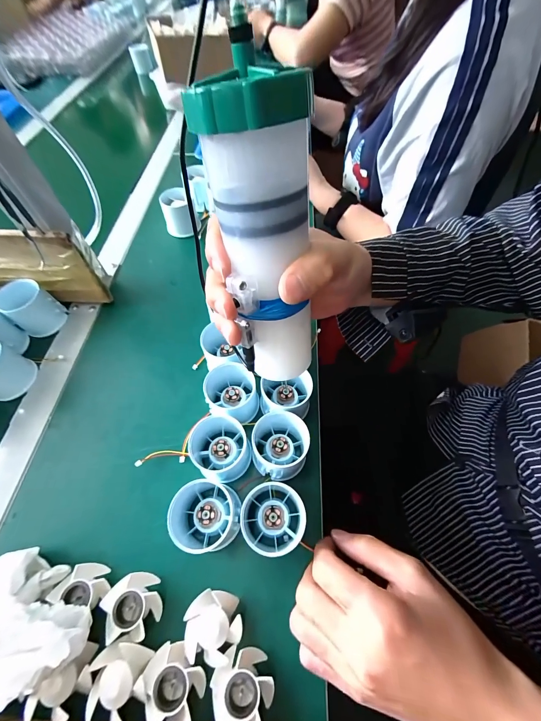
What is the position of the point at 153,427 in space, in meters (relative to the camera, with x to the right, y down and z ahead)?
(-0.130, 0.074, 0.316)

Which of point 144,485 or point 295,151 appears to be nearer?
point 295,151

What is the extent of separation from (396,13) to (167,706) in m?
1.680

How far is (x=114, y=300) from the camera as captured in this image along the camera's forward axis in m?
0.405

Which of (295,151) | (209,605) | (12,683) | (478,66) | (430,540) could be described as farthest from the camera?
(430,540)

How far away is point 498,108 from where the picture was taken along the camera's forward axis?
1.095 feet

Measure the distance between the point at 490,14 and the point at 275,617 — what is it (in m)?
0.614

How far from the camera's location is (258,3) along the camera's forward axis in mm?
1099

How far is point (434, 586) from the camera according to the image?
0.198m

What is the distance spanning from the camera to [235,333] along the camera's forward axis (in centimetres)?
18.8

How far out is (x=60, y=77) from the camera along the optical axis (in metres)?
0.921

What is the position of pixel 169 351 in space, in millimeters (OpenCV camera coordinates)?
(-130, -12, 370)

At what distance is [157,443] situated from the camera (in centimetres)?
30.1

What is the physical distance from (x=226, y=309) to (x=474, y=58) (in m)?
0.404

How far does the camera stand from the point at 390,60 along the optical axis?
1.222 ft

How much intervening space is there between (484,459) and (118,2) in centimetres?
216.6

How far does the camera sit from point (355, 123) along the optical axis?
0.548m

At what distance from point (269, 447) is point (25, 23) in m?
2.036

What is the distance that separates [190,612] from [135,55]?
136.5cm

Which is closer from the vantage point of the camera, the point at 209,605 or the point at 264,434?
the point at 209,605

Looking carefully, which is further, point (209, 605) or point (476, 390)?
point (476, 390)

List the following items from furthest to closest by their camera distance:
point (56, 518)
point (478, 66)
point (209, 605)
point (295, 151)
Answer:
point (478, 66), point (56, 518), point (209, 605), point (295, 151)

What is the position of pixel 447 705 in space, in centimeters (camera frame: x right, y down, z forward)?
(10.1, 19.8, 16.4)
